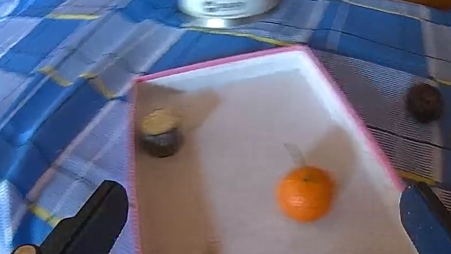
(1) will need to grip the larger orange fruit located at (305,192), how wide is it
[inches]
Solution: I'd say 1.6 inches.
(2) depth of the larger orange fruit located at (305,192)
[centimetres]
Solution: About 21.4 centimetres.
